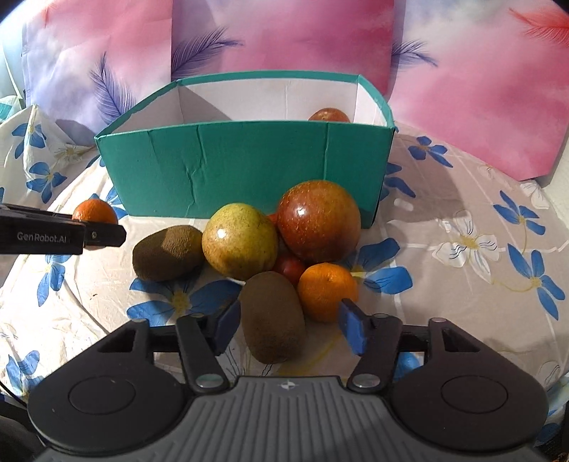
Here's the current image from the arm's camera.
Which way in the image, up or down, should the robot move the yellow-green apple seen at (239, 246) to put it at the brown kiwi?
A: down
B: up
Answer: A
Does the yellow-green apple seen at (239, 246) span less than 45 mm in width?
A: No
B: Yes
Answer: A
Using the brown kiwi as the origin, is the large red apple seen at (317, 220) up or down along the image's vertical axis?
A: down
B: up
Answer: B
